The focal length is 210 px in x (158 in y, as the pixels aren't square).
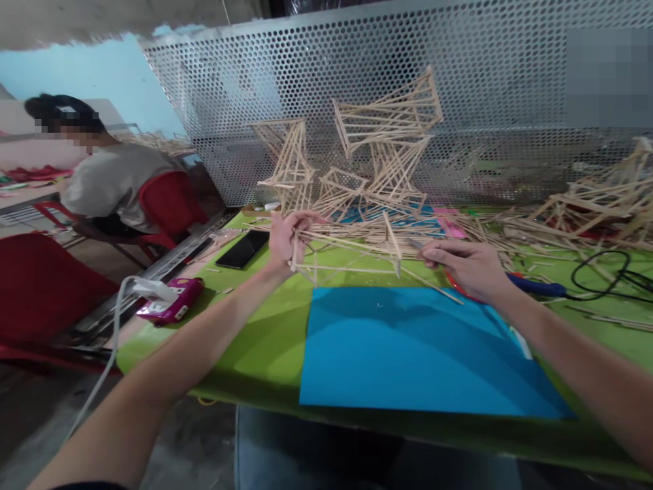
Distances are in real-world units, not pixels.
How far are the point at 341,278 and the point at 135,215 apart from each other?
4.460 ft

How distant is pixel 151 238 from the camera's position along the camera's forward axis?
132.5 centimetres

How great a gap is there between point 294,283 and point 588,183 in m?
0.742

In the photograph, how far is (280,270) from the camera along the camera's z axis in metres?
0.313

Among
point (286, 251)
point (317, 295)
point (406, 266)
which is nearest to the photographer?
point (286, 251)

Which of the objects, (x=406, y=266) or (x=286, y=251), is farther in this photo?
(x=406, y=266)

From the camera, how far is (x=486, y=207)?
647 mm

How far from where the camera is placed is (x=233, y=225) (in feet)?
2.073

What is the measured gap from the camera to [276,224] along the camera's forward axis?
11.63 inches

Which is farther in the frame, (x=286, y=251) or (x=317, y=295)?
(x=317, y=295)

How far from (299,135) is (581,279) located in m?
0.674

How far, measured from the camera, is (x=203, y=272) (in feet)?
1.509

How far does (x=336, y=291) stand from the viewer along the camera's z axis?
1.305ft

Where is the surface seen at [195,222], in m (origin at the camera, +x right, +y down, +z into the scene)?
(-0.996, -0.225, 1.590)

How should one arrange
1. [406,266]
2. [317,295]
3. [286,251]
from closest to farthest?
[286,251], [317,295], [406,266]

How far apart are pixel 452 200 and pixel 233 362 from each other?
758 millimetres

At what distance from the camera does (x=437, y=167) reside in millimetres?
725

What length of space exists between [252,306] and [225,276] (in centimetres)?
18.2

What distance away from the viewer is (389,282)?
416 millimetres

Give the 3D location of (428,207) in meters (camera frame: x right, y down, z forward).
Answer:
(0.313, -0.150, 0.666)

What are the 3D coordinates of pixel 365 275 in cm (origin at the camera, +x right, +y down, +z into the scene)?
(7.8, 8.2, 42.8)

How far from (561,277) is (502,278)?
0.245 meters
